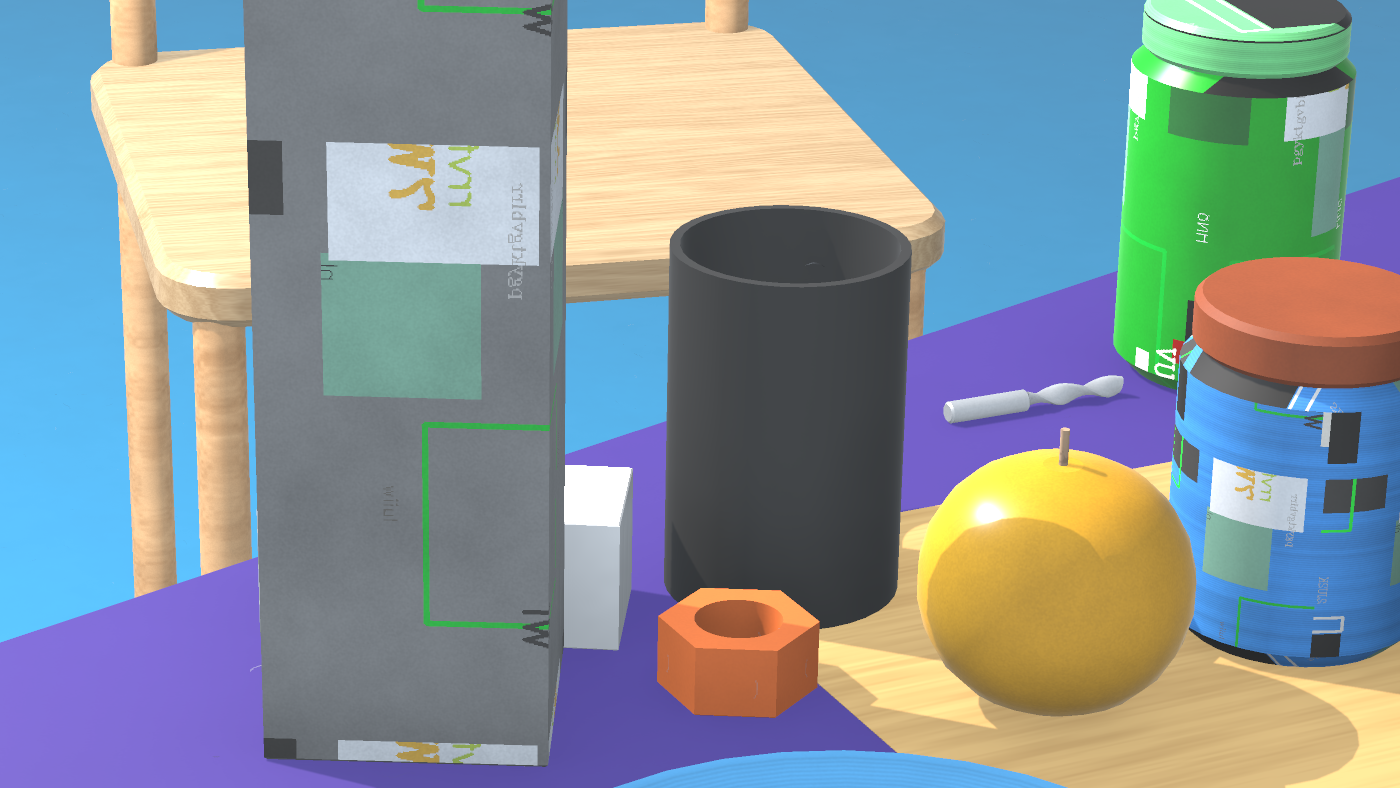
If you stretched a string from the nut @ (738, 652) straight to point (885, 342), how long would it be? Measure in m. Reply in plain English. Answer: Point (885, 342) lies at a distance from the nut @ (738, 652) of about 0.10 meters.
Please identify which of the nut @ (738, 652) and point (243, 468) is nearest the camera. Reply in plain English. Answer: Between the nut @ (738, 652) and point (243, 468), the one that comes first in depth is the nut @ (738, 652).
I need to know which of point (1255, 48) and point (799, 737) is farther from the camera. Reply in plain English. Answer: Of point (1255, 48) and point (799, 737), the more remote from the camera is point (1255, 48).
